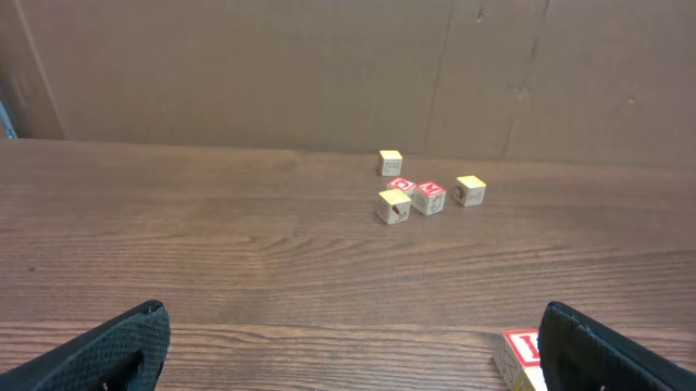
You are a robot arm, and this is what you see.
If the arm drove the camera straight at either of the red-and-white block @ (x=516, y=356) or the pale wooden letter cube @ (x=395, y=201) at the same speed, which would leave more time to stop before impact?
The pale wooden letter cube.
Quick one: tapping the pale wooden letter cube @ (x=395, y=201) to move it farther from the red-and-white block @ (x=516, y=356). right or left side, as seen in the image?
Right.
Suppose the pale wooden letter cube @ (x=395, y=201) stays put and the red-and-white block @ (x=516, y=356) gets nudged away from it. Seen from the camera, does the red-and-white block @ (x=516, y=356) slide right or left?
Right.
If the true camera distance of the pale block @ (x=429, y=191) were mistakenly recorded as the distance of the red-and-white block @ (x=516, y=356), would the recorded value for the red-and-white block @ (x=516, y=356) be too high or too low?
Too high.
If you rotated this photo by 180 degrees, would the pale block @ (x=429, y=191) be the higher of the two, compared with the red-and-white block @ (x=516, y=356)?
No.
